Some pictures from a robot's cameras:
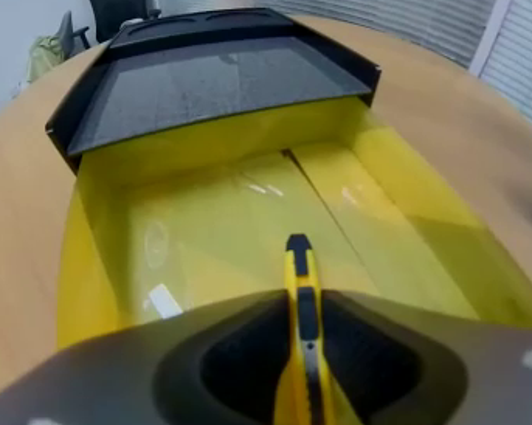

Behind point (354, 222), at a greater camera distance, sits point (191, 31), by 0.046 m.
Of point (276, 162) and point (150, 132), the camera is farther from point (276, 162).
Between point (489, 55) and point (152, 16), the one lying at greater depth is point (152, 16).
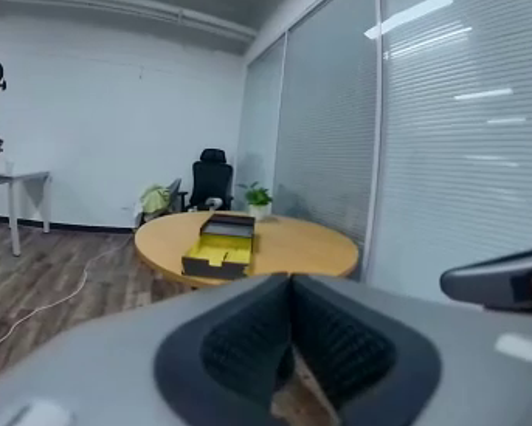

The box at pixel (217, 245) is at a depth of 0.905 m.
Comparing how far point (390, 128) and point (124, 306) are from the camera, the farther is point (124, 306).
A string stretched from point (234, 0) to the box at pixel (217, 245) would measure 3.288 m.
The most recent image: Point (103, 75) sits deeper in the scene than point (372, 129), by 1.183 m.
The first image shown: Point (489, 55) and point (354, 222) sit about 0.671 m from each other.
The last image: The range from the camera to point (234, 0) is 2.326 m.
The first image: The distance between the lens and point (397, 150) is 0.132 m.
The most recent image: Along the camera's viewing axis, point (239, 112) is 3.053 m out.
